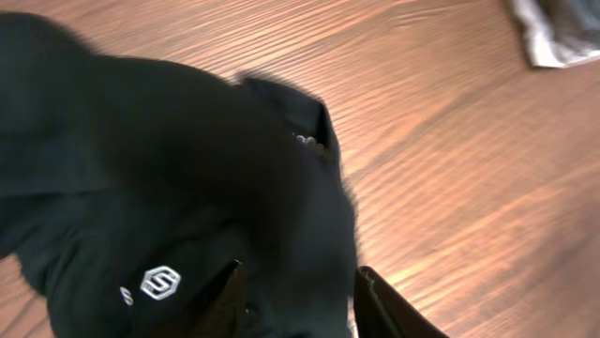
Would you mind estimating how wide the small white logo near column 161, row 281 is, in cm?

Around 2.5 centimeters, I'd say.

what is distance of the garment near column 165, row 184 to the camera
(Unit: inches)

The garment near column 165, row 184 sits about 8.9 inches away.

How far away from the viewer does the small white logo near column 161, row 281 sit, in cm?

I'd say 21.3 centimeters.

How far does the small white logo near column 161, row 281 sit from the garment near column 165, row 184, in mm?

It's about 69 millimeters.

